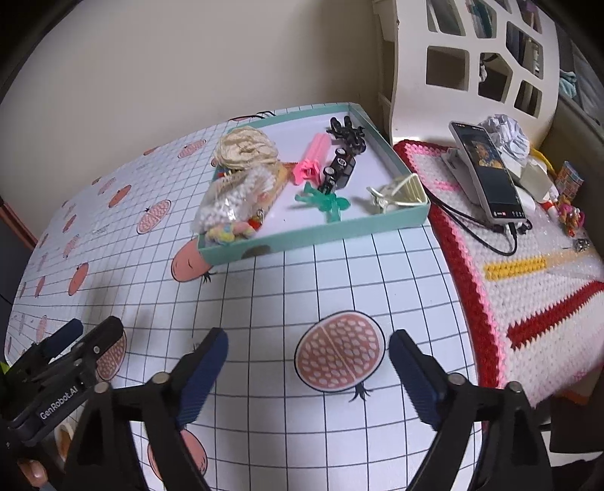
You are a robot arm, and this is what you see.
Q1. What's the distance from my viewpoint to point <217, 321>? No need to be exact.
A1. 195 mm

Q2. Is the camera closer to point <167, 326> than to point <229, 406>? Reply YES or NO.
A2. NO

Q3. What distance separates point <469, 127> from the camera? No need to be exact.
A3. 233 mm

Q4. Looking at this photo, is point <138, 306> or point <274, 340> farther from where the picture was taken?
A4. point <138, 306>

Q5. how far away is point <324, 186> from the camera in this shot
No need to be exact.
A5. 232 mm

